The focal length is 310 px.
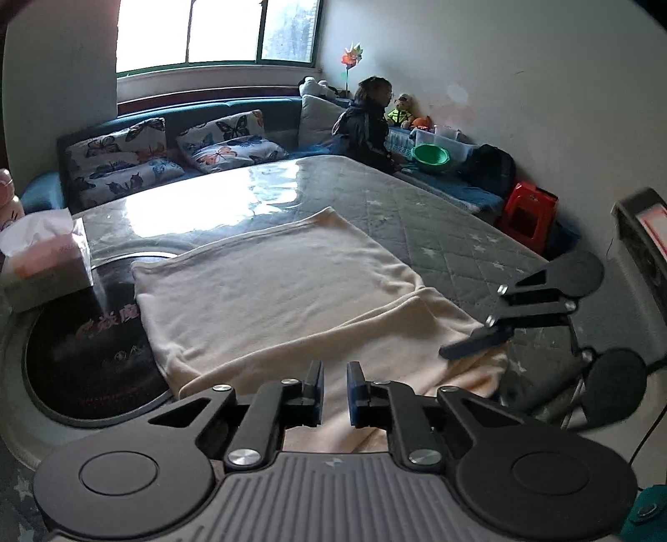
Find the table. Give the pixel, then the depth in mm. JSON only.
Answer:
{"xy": [459, 238], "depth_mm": 463}

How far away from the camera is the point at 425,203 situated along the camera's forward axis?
564 mm

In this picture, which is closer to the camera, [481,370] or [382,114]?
[481,370]

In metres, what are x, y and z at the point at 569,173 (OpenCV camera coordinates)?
(1.520, -0.772, 1.471)

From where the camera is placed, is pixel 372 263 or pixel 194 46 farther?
pixel 194 46

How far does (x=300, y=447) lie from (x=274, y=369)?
6.1 centimetres

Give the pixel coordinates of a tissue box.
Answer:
[44, 254]

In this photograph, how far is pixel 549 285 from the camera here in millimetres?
183

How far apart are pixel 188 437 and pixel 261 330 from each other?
204 millimetres

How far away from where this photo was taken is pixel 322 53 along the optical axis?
99.57 inches

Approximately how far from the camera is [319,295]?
0.31 meters

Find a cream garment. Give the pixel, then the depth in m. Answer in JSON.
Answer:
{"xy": [271, 292], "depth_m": 0.306}

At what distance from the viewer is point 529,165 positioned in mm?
1677

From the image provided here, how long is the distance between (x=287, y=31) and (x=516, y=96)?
226.1cm

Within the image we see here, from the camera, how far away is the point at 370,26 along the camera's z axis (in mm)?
2021

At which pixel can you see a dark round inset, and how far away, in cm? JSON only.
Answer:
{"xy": [88, 355], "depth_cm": 21.6}

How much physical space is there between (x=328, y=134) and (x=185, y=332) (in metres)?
2.17

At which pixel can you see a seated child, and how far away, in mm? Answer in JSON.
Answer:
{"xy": [371, 121], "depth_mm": 1619}

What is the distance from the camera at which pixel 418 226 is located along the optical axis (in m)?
0.48

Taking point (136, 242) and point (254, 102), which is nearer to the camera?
point (136, 242)

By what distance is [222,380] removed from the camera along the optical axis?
0.20m

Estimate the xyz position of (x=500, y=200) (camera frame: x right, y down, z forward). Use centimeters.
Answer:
(102.0, -57.0, 166.6)
